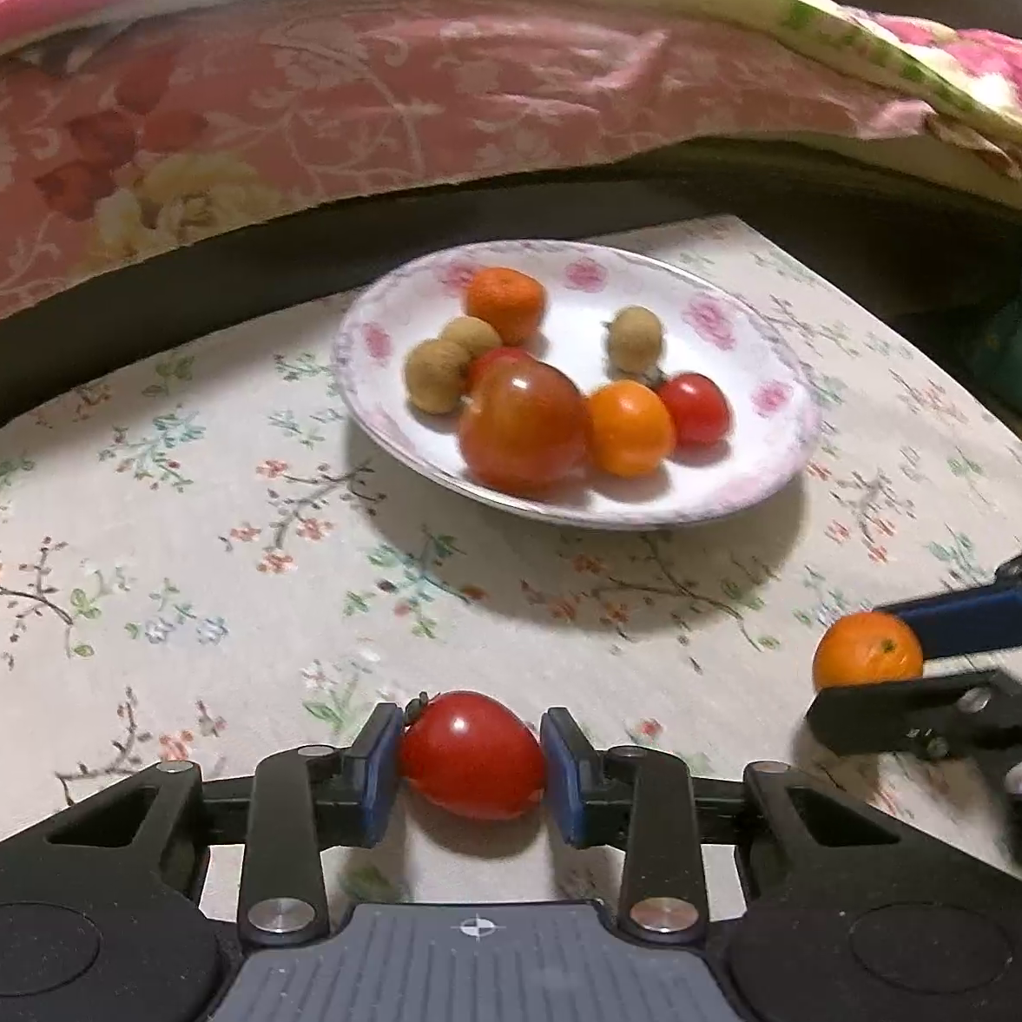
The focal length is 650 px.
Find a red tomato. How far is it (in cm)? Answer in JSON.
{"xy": [471, 755], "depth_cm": 13.5}
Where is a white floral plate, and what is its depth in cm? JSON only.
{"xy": [717, 336], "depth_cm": 26.4}
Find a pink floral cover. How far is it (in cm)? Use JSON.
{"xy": [17, 183], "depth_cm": 18.6}
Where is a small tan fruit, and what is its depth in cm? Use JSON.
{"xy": [437, 364], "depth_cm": 22.5}
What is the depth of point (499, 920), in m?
0.062
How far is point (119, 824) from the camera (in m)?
0.081
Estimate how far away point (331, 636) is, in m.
0.190
